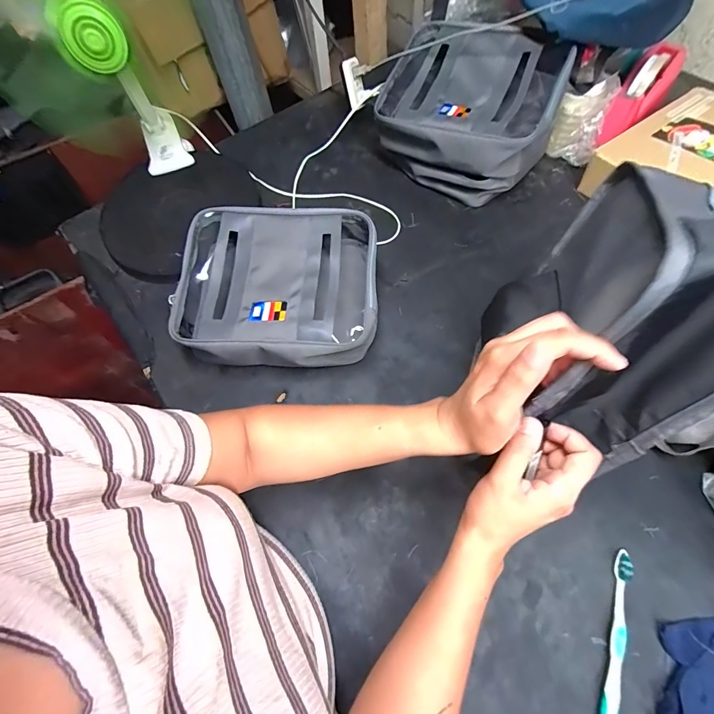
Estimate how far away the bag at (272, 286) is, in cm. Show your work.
Endpoints: (170, 301), (377, 299)
Physical size: about 30.4 cm
Size in the image = sqrt((377 - 170)^2 + (301 - 299)^2) = 207 px
Focal length: about 360 px
Distance = focal length * physical size / size in the image = 360 * 30.4 / 207 = 52.9 cm
